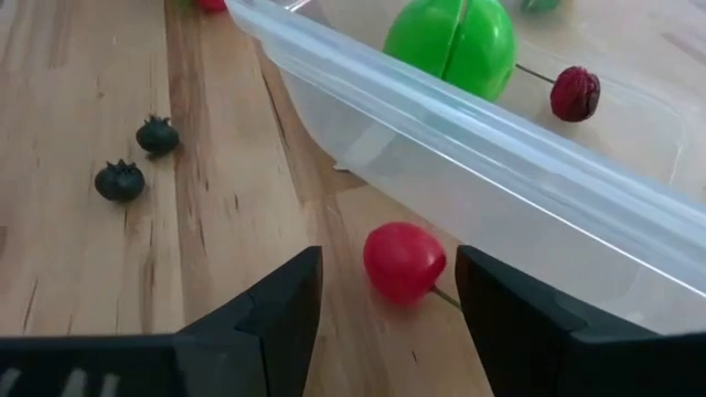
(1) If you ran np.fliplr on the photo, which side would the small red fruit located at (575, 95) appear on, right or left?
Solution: Left.
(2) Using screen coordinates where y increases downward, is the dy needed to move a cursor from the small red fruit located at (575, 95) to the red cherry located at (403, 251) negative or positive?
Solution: Positive.
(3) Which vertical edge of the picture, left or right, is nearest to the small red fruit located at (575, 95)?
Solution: Right.
